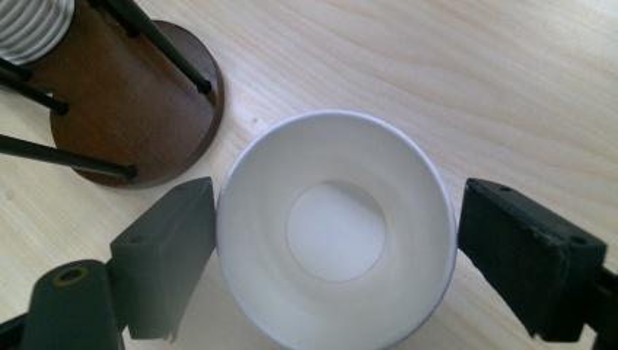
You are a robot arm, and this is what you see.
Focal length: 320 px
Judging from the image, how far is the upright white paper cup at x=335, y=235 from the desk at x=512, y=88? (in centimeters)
12.9cm or so.
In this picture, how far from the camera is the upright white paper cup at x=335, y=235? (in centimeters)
The depth is 16.4cm.
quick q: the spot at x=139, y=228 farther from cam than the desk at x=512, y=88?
no
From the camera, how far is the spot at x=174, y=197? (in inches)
Approximately 3.3in.
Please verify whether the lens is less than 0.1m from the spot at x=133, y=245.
yes
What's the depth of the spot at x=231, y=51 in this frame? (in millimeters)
Estimated at 200mm.
